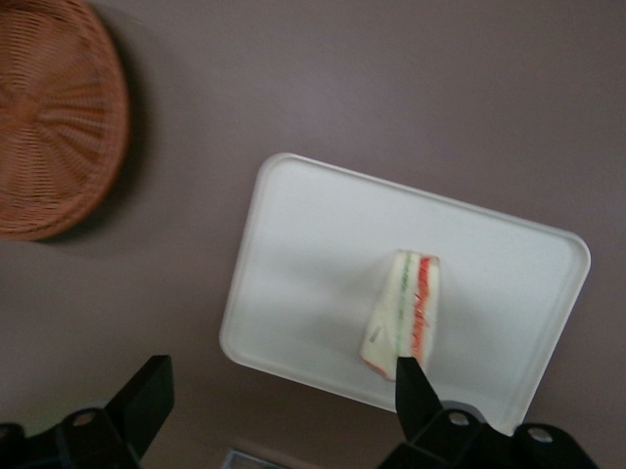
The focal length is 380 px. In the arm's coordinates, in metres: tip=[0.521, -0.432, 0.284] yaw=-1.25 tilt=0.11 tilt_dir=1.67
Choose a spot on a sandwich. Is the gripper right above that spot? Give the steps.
Sandwich: at (403, 313)
Going straight down, the gripper lands at: (329, 250)
Gap right in the picture ≈ 0.080 m
Gap up in the picture ≈ -0.059 m
Picture right, in the arm's axes = (cos(yaw), sin(yaw)) = (cos(-1.25), sin(-1.25)) = (0.315, -0.949)
Picture up, in the arm's axes = (-sin(yaw), cos(yaw)) = (0.949, 0.315)
Move = gap right * picture right + gap up * picture up = 0.080 * (0.315, -0.949) + (-0.059) * (0.949, 0.315) = (-0.031, -0.095) m
Goal = tip + move = (0.521, -0.432) + (-0.031, -0.095) = (0.490, -0.527) m
Length of the move = sqrt((-0.031)^2 + (-0.095)^2) = 0.100 m
Lined up (within 0.02 m)? 0.100 >= 0.02, so no
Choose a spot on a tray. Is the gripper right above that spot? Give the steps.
Tray: at (304, 234)
Going straight down, the gripper lands at: (329, 250)
Gap right in the picture ≈ -0.029 m
Gap up in the picture ≈ 0.018 m
Picture right, in the arm's axes = (cos(yaw), sin(yaw)) = (cos(-1.25), sin(-1.25)) = (0.315, -0.949)
Picture up, in the arm's axes = (-sin(yaw), cos(yaw)) = (0.949, 0.315)
Move = gap right * picture right + gap up * picture up = -0.029 * (0.315, -0.949) + 0.018 * (0.949, 0.315) = (0.008, 0.033) m
Goal = tip + move = (0.521, -0.432) + (0.008, 0.033) = (0.529, -0.399) m
Length of the move = sqrt(0.008^2 + 0.033^2) = 0.034 m
Lined up (within 0.02 m)? 0.034 >= 0.02, so no
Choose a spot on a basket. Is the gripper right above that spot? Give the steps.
Basket: at (49, 117)
Going straight down, the gripper lands at: (329, 250)
Gap right in the picture ≈ -0.322 m
Gap up in the picture ≈ 0.157 m
Picture right, in the arm's axes = (cos(yaw), sin(yaw)) = (cos(-1.25), sin(-1.25)) = (0.315, -0.949)
Picture up, in the arm's axes = (-sin(yaw), cos(yaw)) = (0.949, 0.315)
Move = gap right * picture right + gap up * picture up = -0.322 * (0.315, -0.949) + 0.157 * (0.949, 0.315) = (0.048, 0.355) m
Goal = tip + move = (0.521, -0.432) + (0.048, 0.355) = (0.569, -0.077) m
Length of the move = sqrt(0.048^2 + 0.355^2) = 0.358 m
Lined up (within 0.02 m)? 0.358 >= 0.02, so no
